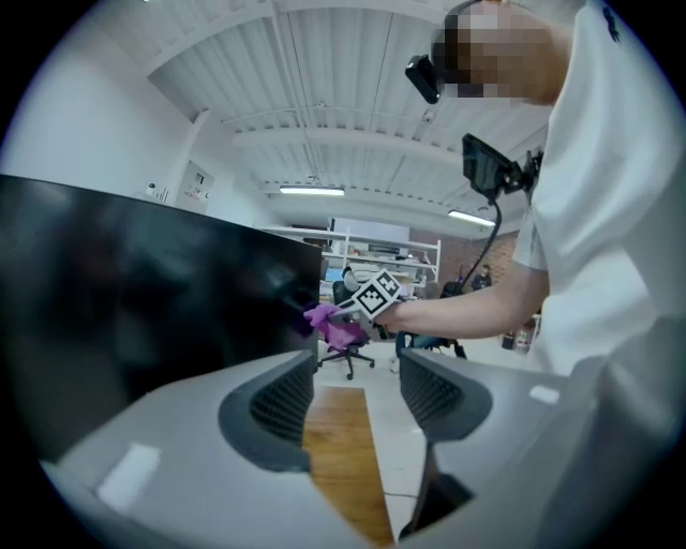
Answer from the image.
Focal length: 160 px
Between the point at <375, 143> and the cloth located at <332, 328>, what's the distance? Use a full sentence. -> distance from the point at <375, 143> to the cloth located at <332, 328> is roughly 6.6 feet
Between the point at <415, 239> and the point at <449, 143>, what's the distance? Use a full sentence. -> distance from the point at <415, 239> to the point at <449, 143> is roughly 9.3 feet
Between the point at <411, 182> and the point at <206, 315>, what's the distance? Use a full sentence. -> distance from the point at <411, 182> to the point at <206, 315> is roughly 10.4 feet
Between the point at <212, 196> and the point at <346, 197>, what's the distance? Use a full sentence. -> distance from the point at <212, 196> to the point at <346, 197> is roughly 7.8 feet
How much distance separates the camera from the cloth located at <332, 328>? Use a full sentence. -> The depth of the cloth located at <332, 328> is 1.3 feet.
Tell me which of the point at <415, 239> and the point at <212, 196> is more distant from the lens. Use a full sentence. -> For the point at <415, 239> versus the point at <212, 196>, the deeper object is the point at <415, 239>.
